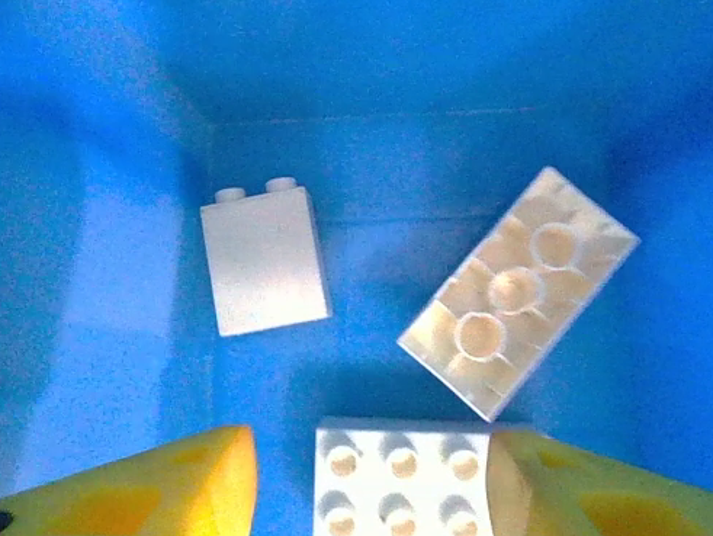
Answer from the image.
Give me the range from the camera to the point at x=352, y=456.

~0.155 meters

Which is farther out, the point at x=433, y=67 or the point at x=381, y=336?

The point at x=381, y=336

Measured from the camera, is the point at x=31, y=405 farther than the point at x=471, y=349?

No

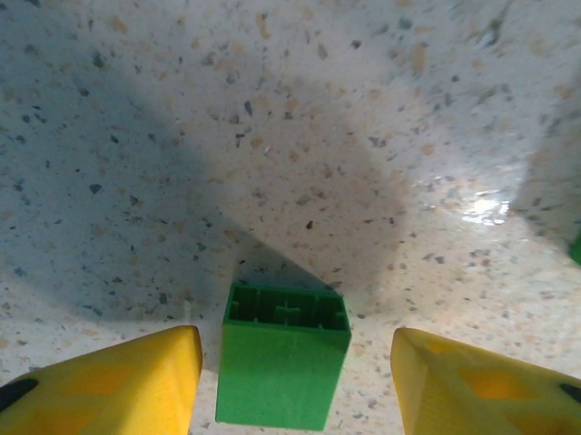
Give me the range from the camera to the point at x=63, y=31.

~0.069 meters

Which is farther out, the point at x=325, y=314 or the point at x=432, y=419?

The point at x=325, y=314

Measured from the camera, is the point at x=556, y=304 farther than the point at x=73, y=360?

Yes

